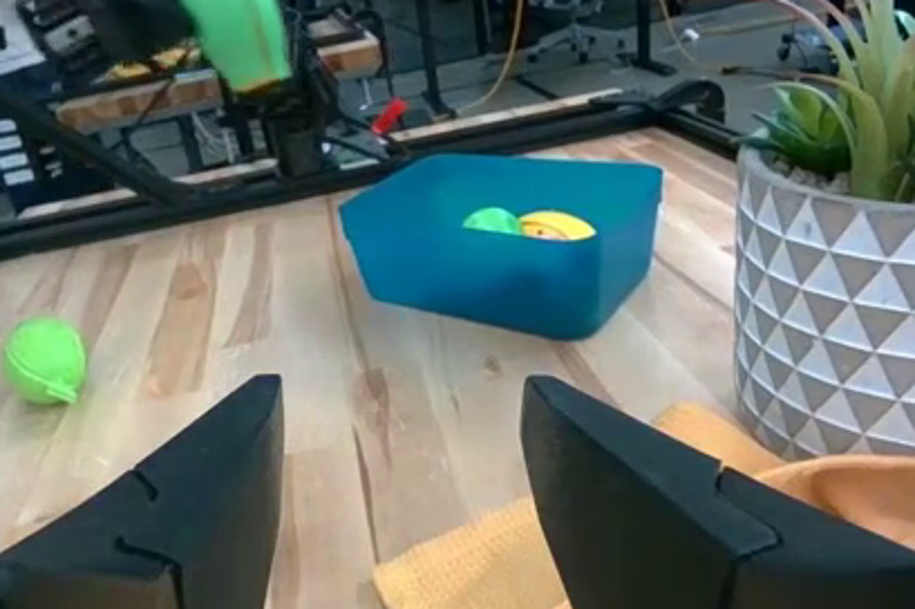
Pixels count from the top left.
Q1. If a printed copy of the photo were rotated by 180 degrees once, where would the lime toy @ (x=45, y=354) be, left or right?
A1. right

Q2. Which should you avoid if you want the larger object, the blue container @ (x=531, y=285) or the lime toy?
A2. the lime toy

Q3. To turn away from the lime toy, should the wrist camera pan right or left?
A3. right

Q4. In the sentence 'the blue container @ (x=531, y=285) is ___ than the lime toy', which word makes the sentence false, smaller or bigger?
A4. smaller

